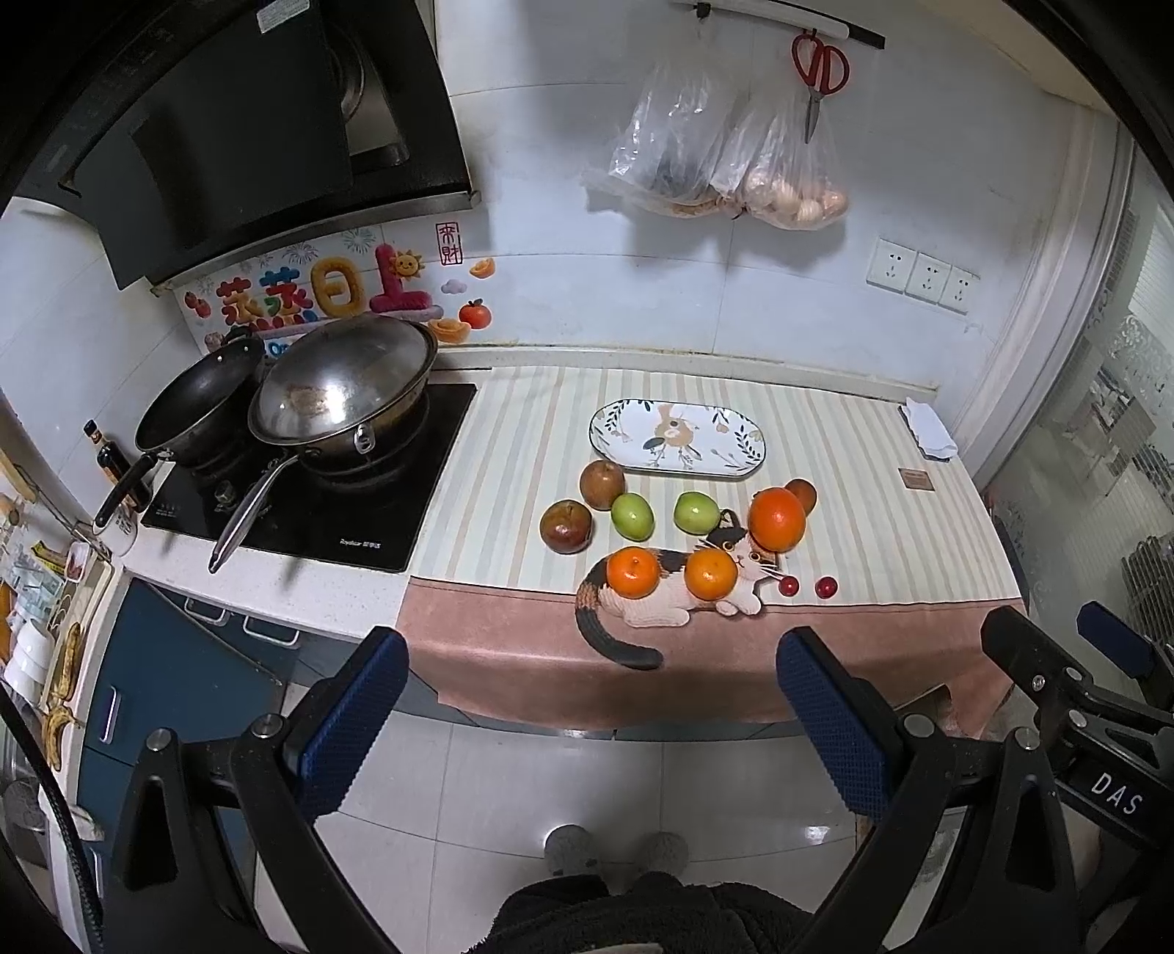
Which side of the image is free of the steel wok, left or right?
[a] left
[b] right
[b] right
With the gripper at the image centre, which of its sides is less likely to bump the steel wok, left or right?
[a] left
[b] right
[b] right
